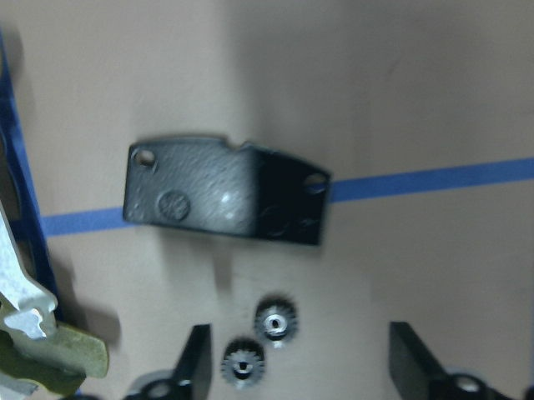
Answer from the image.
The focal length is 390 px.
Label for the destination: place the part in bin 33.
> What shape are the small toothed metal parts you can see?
Round, with toothed edges
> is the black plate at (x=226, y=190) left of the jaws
Yes
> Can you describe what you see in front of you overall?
I see a pale, beige surface with a blue stripe running across it and a dark, flat part lying over the stripe. Two small metal gears sit close together nearer to my gripper, whose dark fingers show at the bottom edge. Some metal and greenish parts, along with something blue, are partly visible at the left.
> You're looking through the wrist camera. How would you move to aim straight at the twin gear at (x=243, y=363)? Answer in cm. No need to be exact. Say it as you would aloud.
Three centimetres left, three centimetres down
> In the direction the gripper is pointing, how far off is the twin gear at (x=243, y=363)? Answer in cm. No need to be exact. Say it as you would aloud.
Three centimetres
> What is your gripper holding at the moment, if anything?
Nothing, as far as I can see
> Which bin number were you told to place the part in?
Bin 33
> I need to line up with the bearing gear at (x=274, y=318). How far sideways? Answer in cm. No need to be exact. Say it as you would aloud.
One centimetre left
